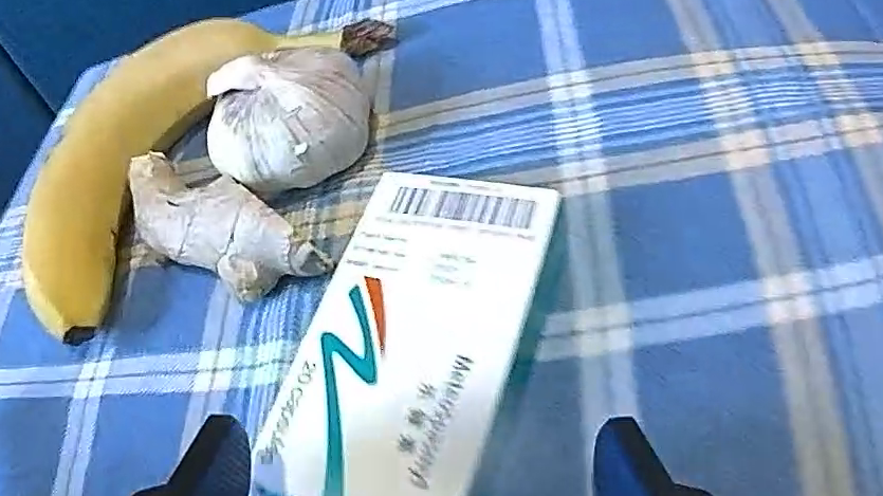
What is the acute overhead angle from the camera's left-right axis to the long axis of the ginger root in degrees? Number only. 35
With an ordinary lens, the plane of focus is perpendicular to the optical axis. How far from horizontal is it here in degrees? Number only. 38
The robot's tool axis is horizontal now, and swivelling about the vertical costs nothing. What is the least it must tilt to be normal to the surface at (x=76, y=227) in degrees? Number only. 50
